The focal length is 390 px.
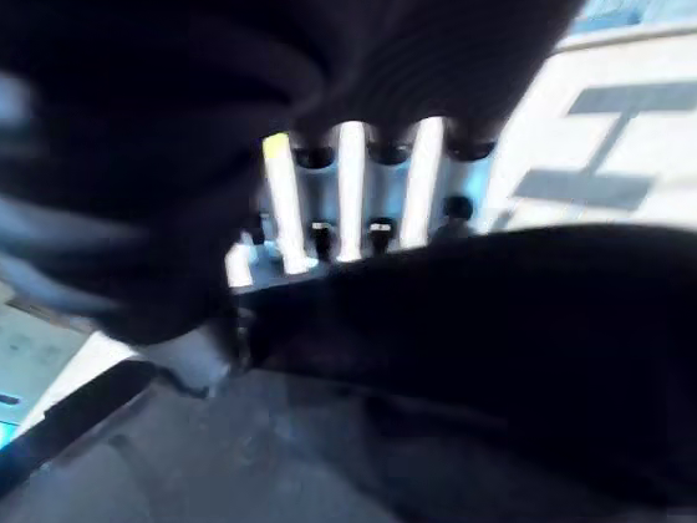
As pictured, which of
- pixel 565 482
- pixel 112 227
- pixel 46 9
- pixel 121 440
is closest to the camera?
pixel 46 9

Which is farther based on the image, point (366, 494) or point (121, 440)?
point (121, 440)

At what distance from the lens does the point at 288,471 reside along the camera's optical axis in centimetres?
12.1

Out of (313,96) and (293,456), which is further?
(293,456)

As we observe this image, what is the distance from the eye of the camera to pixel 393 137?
87 mm

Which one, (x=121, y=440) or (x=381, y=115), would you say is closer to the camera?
(x=381, y=115)

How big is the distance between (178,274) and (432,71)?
0.059m

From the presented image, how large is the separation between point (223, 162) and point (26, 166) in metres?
0.025

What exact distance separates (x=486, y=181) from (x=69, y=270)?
0.308ft

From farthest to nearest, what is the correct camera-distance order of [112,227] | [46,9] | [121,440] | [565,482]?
[121,440]
[565,482]
[112,227]
[46,9]

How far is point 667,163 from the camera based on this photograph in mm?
130

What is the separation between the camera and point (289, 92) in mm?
62

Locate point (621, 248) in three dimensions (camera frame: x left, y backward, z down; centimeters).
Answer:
(-6.8, -10.2, -0.3)

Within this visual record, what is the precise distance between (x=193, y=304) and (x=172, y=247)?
0.069 feet

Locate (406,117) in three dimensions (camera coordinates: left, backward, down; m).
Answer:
(-0.012, -0.081, -0.029)

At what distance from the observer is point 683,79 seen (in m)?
0.141

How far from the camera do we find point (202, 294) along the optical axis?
83 millimetres

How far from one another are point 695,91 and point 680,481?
12.5 centimetres

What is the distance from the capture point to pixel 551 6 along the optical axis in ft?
0.210

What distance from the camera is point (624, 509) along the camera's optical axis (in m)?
0.083

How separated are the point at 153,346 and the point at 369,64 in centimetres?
7.7

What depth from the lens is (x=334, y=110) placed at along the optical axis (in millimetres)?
78

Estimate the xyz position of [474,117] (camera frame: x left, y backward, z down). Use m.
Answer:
(-0.025, -0.082, -0.029)
